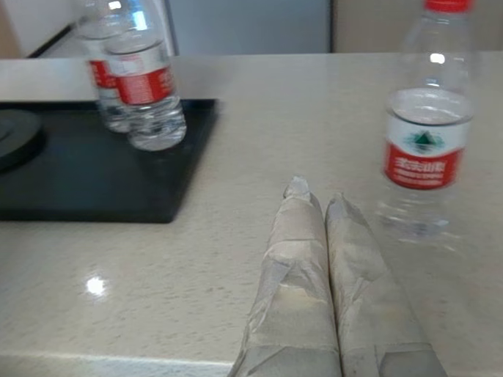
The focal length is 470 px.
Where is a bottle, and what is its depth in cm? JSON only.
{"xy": [428, 101], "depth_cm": 33.0}
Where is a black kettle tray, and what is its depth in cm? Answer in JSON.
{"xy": [92, 180], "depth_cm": 50.8}
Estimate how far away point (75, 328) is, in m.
0.36
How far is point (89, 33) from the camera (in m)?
0.49
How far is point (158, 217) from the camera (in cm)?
44.7
